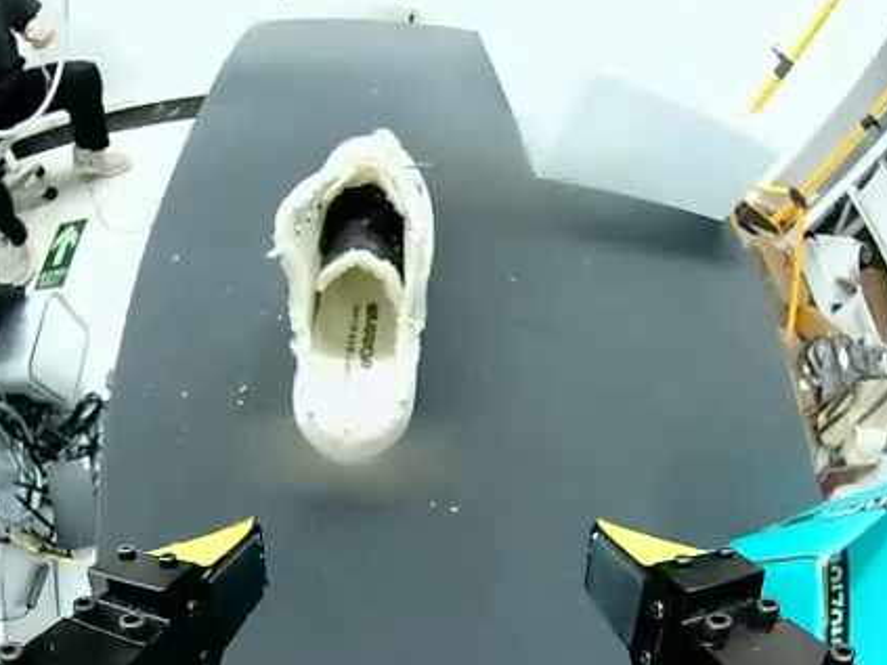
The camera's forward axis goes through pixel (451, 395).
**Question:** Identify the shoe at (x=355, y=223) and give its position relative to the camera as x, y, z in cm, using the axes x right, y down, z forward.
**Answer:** [-5.1, -10.3, 28.3]

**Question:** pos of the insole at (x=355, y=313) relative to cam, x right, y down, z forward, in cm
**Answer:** [-5.2, -4.4, 30.3]

